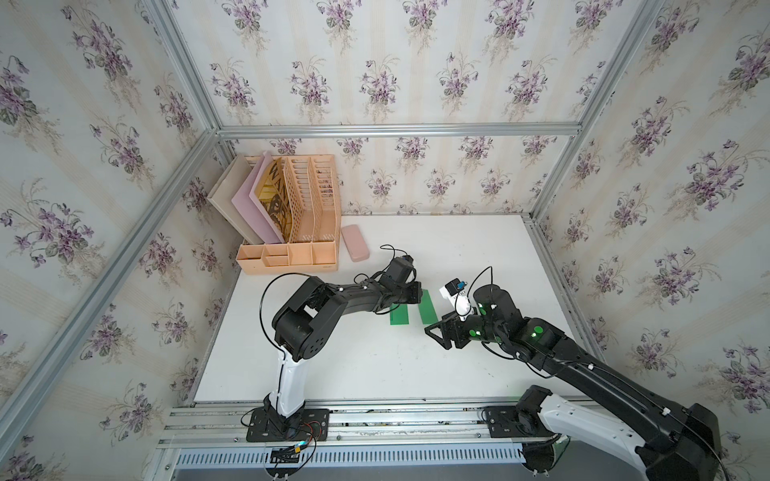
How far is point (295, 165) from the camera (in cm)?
108.4
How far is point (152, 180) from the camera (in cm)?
72.6
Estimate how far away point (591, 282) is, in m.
0.973
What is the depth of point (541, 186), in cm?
117.9
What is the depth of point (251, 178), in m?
0.921
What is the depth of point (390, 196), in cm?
121.4
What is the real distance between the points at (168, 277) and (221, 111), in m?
0.535
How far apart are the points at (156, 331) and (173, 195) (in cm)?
34.5
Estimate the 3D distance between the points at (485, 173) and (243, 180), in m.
0.865
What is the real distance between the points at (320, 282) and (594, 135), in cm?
99.0
